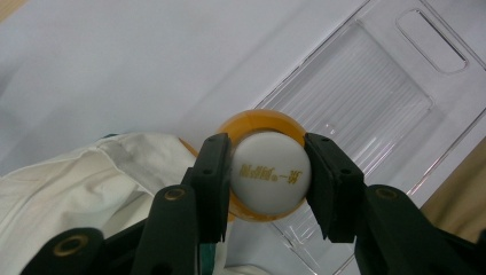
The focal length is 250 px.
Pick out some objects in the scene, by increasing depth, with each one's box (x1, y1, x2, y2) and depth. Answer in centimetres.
- white cloth bag: [0, 134, 195, 275]; 20.6 cm
- clear plastic tray: [257, 0, 486, 274]; 31.0 cm
- brown cardboard box: [422, 139, 486, 243]; 41.3 cm

